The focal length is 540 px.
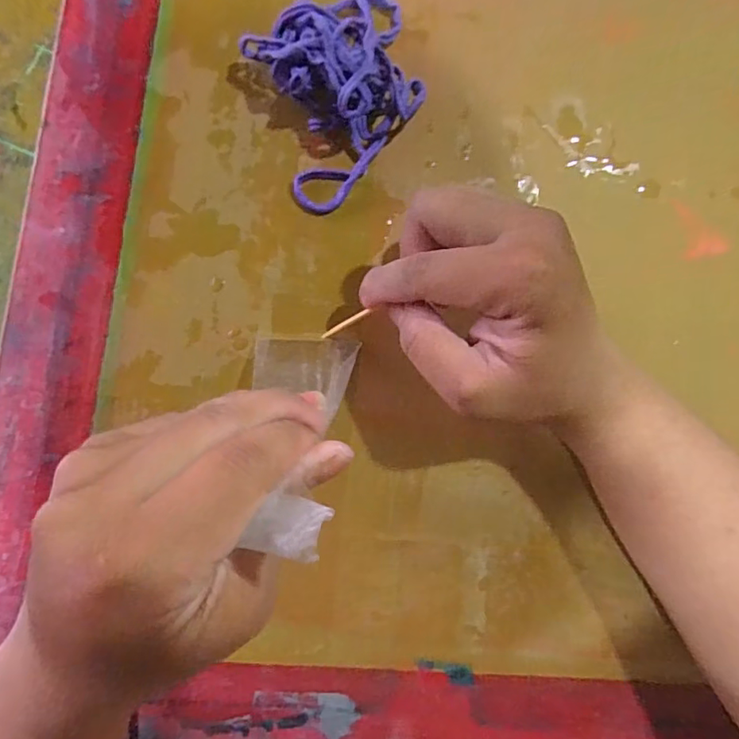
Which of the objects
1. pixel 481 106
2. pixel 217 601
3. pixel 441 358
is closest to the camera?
pixel 217 601

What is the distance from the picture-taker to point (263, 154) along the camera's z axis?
0.793ft

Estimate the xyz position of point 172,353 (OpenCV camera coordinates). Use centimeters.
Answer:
(-8.3, -0.7, 22.9)

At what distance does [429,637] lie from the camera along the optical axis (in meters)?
0.224

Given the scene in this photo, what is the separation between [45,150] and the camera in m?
0.234

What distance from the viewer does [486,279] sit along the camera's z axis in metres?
0.178

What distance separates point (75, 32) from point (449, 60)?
0.168 metres

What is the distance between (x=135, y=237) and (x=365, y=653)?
201 mm

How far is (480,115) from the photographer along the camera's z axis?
25.4 centimetres

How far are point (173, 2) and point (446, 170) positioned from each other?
14.5cm

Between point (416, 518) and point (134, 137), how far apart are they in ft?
0.680

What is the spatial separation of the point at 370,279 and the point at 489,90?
124 millimetres

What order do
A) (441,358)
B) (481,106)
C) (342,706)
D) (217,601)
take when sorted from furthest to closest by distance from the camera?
(481,106) > (342,706) > (441,358) > (217,601)

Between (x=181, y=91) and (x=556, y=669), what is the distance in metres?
0.302

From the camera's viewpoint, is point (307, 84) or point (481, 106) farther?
point (481, 106)

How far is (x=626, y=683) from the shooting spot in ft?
0.753

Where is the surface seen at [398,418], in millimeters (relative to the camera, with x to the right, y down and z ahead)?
(13, 21, 233)

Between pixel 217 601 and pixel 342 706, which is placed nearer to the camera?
pixel 217 601

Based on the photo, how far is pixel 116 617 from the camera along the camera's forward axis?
114mm

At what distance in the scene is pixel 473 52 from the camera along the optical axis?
0.259 m

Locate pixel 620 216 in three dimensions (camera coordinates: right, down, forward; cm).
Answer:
(11.9, -7.3, 25.2)

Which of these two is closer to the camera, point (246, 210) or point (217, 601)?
point (217, 601)

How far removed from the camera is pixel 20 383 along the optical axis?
22.3 cm
